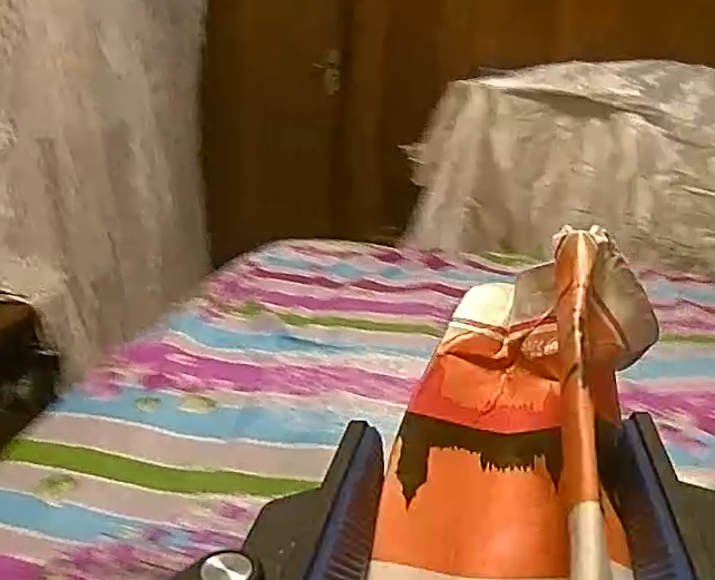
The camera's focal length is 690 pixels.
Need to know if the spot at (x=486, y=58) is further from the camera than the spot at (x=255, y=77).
No
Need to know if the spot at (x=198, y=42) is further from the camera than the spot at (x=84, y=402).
Yes
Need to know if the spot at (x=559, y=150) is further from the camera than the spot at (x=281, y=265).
Yes
